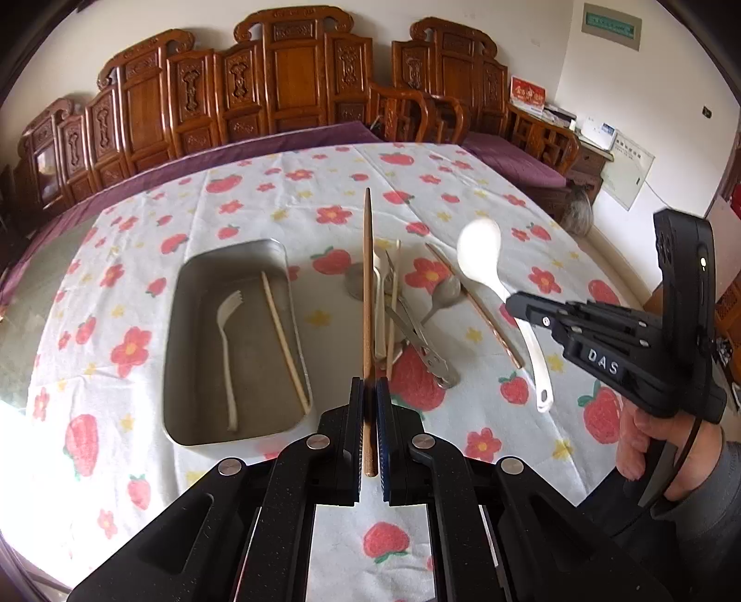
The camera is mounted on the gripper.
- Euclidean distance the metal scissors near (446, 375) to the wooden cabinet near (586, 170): 1679 millimetres
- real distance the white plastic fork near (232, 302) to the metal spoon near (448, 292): 237 millimetres
